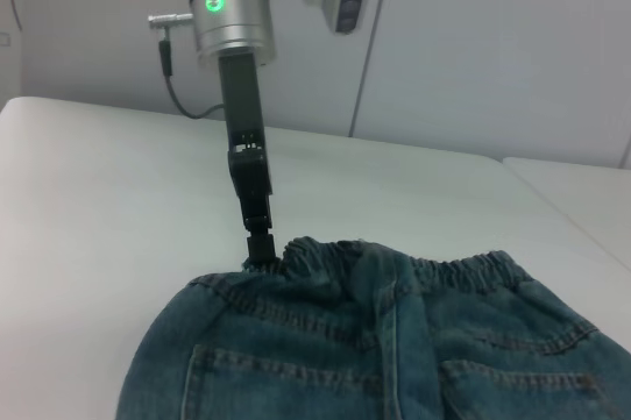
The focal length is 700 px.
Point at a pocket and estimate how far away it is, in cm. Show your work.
Pixel: (256, 415)
Edge pixels: (182, 410), (382, 410)
Apparent span = 382 - 182 = 200 px
Real span ~ 10.8 cm
Depth = focal length * real span / apparent span = 700 * 10.8 / 200 = 37.8 cm
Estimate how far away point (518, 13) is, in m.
0.858
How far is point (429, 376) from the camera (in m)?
0.393
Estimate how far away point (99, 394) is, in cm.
36.9
